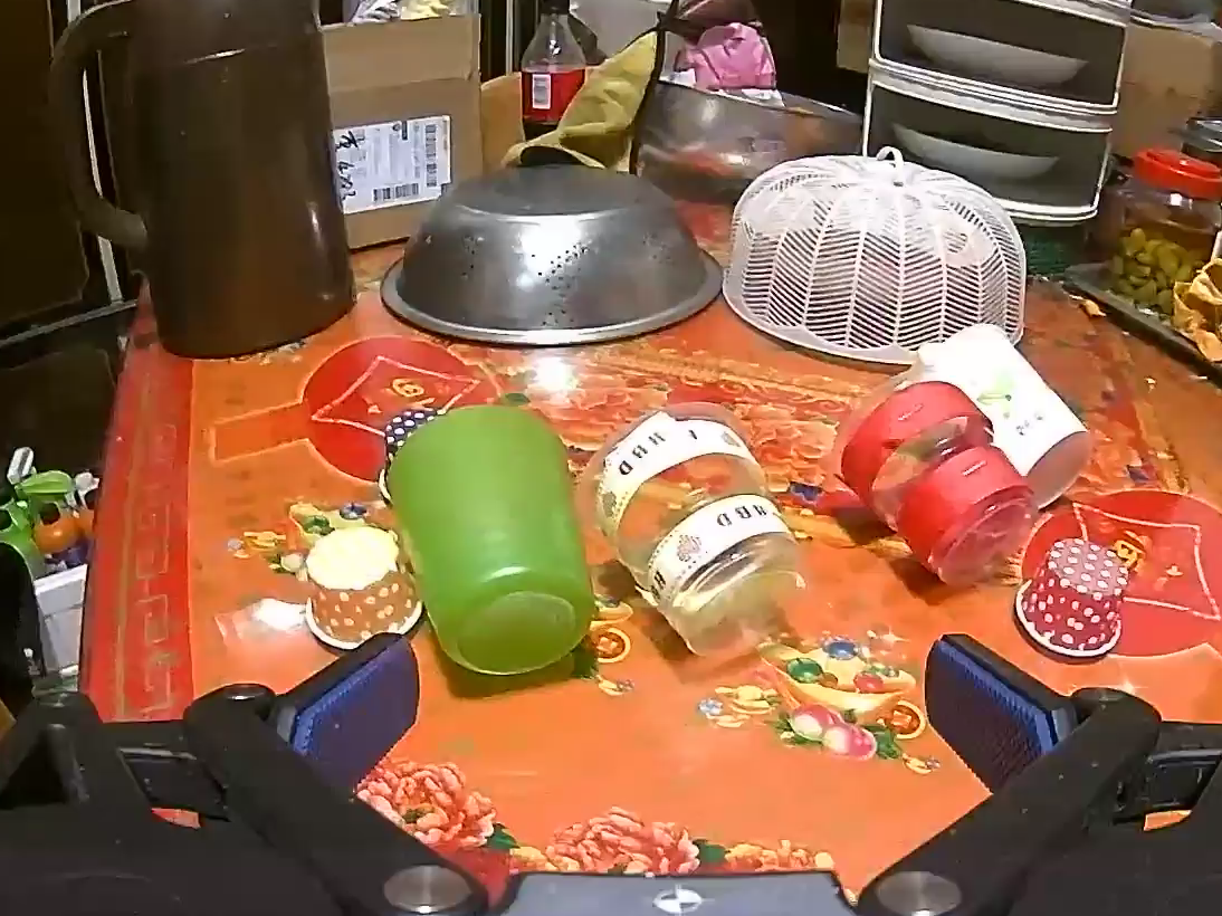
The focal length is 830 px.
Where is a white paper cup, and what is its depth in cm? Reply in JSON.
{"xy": [1006, 399], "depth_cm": 36.5}
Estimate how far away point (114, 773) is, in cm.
6.9
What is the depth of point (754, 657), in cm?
30.6
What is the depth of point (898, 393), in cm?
33.8
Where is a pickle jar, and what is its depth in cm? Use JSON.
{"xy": [1168, 220], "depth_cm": 55.7}
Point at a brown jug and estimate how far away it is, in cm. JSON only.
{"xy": [223, 164], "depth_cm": 44.3}
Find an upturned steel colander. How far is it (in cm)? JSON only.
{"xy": [554, 265], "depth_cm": 52.4}
